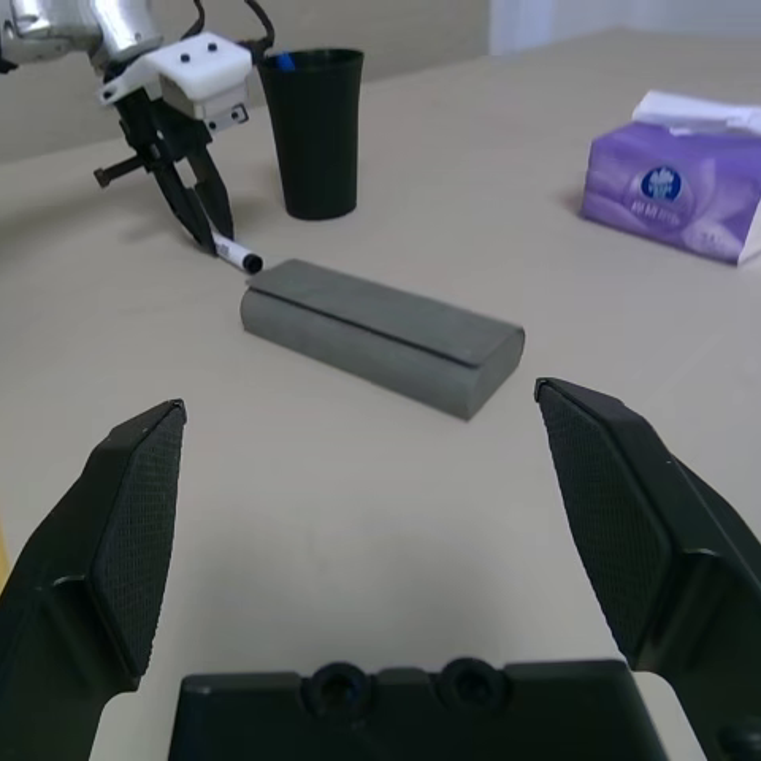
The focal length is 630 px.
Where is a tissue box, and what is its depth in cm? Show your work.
Location: (701, 173)
Endpoints: (686, 251), (722, 103)
Size in the image = √((722 − 686)² + (251 − 103)²) = 152 px
Actual size ≈ 10.3 cm
Distance = focal length × actual size / size in the image = 630 × 10.3 / 152 = 42.7 cm
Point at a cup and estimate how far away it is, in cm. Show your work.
Location: (316, 129)
Endpoints: (309, 49), (309, 219)
Size in the image = 219 − 49 = 170 px
Actual size ≈ 13.4 cm
Distance = focal length × actual size / size in the image = 630 × 13.4 / 170 = 49.7 cm
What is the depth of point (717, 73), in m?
0.818
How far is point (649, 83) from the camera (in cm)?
80.0
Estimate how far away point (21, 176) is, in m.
0.673
